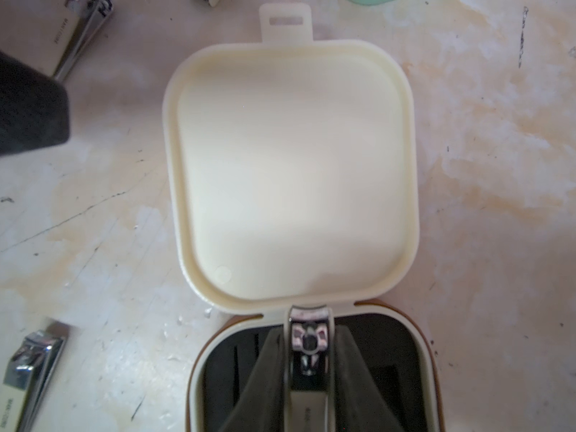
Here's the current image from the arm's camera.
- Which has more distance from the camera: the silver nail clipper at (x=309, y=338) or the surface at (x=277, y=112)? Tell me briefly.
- Farther: the surface at (x=277, y=112)
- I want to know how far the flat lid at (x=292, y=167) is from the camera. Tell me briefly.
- About 0.123 m from the camera.
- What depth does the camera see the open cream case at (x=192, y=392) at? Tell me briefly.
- Around 0.110 m.
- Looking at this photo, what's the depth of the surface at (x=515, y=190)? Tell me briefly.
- Somewhere near 0.140 m.
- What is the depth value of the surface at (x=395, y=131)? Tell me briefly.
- Approximately 0.138 m.
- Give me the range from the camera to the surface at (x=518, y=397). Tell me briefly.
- Around 0.125 m.
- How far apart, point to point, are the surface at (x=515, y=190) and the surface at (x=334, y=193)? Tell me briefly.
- I get 0.118 m.
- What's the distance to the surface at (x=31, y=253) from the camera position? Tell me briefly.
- The depth is 0.134 m.
